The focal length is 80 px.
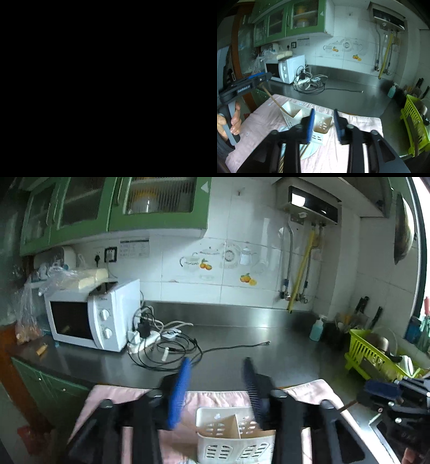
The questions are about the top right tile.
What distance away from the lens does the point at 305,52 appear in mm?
927

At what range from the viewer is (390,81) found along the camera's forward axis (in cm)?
72.0

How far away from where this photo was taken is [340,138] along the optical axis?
0.247 feet

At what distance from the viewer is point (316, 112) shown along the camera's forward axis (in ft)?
0.93

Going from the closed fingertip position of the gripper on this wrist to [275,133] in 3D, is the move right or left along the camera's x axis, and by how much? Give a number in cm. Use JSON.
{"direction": "left", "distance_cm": 5.0}

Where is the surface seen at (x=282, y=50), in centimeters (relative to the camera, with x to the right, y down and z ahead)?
(-51.4, -50.4, 86.4)

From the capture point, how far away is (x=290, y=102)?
31.7 centimetres

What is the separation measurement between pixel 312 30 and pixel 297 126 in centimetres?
63.9

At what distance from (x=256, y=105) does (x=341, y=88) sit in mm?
1415

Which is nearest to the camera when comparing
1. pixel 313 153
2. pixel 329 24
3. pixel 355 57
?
pixel 313 153

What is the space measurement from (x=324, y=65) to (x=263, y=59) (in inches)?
29.27

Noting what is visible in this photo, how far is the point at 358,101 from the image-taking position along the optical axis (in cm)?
58.9

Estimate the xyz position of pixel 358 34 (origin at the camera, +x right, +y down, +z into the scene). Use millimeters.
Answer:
(359, -571, 643)

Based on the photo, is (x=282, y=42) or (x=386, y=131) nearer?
(x=386, y=131)

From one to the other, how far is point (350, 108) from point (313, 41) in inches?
31.77

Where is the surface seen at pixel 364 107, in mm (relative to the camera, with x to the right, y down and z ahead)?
(298, 123, 530)

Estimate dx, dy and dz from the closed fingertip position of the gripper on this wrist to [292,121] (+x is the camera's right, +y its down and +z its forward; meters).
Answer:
(-0.115, 0.075, 0.139)

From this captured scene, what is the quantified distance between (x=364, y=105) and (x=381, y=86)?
1.567ft

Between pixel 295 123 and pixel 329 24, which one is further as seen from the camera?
pixel 329 24

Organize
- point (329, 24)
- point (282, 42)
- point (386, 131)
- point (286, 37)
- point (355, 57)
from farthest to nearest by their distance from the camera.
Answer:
point (282, 42)
point (355, 57)
point (286, 37)
point (329, 24)
point (386, 131)

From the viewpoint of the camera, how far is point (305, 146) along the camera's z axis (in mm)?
284

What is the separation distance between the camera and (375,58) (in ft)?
2.29

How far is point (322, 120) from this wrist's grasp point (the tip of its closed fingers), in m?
0.18

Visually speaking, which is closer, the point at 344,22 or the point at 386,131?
the point at 386,131

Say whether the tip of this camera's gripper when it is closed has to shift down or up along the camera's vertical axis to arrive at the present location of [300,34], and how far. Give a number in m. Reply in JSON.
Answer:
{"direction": "up", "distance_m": 0.501}

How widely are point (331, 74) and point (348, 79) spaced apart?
8.35 inches

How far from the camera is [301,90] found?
27.23 inches
